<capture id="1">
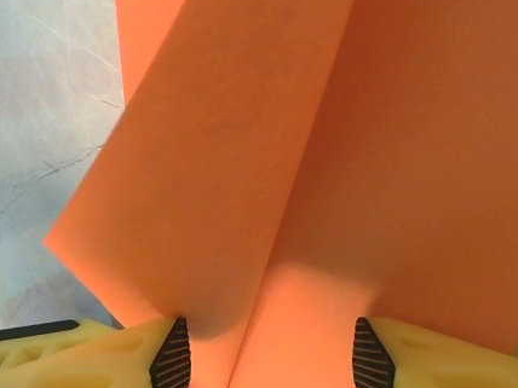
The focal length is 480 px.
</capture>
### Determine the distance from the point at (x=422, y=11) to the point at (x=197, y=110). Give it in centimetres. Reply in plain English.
In the real scene, the point at (x=422, y=11) and the point at (x=197, y=110) are separated by 4.0 cm, point to point.

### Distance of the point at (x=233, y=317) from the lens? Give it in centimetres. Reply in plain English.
The depth of the point at (x=233, y=317) is 10.2 cm.

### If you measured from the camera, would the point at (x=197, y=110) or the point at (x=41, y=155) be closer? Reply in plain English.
Checking the point at (x=197, y=110) against the point at (x=41, y=155), the one with less depth is the point at (x=197, y=110).

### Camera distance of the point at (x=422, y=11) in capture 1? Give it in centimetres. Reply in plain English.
The point at (x=422, y=11) in capture 1 appears at a camera distance of 6.8 cm.

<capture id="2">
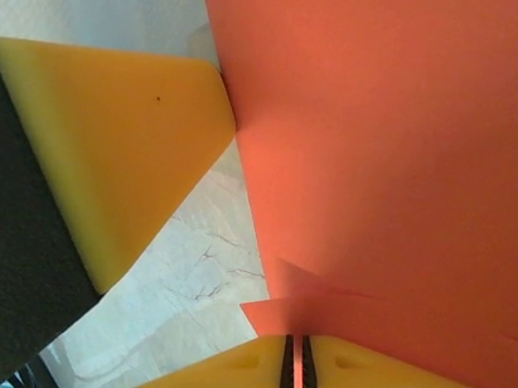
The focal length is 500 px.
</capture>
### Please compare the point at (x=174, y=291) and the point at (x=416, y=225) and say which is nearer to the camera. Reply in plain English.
Comparing the point at (x=174, y=291) with the point at (x=416, y=225), the nearer to the camera is the point at (x=416, y=225).

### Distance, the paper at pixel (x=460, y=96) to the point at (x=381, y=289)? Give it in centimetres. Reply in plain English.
Measured point to point, the paper at pixel (x=460, y=96) and the point at (x=381, y=289) are 3.2 cm apart.

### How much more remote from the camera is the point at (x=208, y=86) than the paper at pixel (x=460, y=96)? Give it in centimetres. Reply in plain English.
Subtracting the depth of the paper at pixel (x=460, y=96) from that of the point at (x=208, y=86) gives 2.9 cm.

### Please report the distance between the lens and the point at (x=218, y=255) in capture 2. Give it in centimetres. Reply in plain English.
The camera sees the point at (x=218, y=255) in capture 2 at a depth of 11.8 cm.

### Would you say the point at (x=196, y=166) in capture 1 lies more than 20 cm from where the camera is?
No.

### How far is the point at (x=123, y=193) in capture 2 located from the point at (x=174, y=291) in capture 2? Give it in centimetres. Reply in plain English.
Measured point to point, the point at (x=123, y=193) in capture 2 and the point at (x=174, y=291) in capture 2 are 8.3 cm apart.

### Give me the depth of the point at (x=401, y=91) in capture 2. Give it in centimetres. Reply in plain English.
Measured from the camera, the point at (x=401, y=91) in capture 2 is 6.1 cm away.

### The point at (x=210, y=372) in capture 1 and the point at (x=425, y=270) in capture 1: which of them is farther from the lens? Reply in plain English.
Between the point at (x=210, y=372) in capture 1 and the point at (x=425, y=270) in capture 1, the more distant from the lens is the point at (x=210, y=372) in capture 1.

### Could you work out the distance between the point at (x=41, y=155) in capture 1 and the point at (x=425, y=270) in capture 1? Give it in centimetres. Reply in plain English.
Measured point to point, the point at (x=41, y=155) in capture 1 and the point at (x=425, y=270) in capture 1 are 12.9 cm apart.

